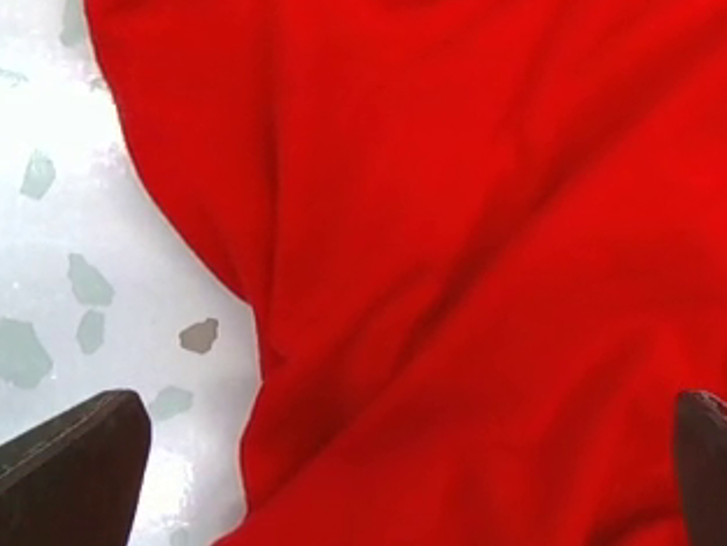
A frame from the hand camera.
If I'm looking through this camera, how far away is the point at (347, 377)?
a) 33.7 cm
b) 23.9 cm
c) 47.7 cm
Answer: b) 23.9 cm
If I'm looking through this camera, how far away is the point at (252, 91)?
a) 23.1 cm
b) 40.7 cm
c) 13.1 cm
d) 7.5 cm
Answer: a) 23.1 cm
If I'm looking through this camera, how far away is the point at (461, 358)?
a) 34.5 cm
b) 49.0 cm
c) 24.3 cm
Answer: c) 24.3 cm
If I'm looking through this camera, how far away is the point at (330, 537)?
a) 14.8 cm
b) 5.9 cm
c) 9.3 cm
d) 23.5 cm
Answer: d) 23.5 cm
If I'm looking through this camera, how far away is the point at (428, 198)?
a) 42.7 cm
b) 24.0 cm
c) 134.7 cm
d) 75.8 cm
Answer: b) 24.0 cm
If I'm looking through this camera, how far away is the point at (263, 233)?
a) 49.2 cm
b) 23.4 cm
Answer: b) 23.4 cm
